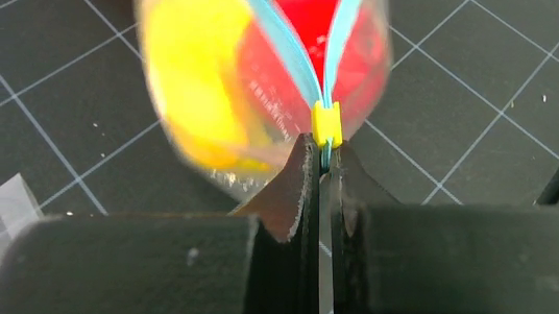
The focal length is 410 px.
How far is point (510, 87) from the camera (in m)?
0.420
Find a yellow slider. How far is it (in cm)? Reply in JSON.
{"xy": [326, 122], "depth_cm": 13.3}
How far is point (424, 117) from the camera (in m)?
0.392
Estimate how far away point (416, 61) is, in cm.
42.4
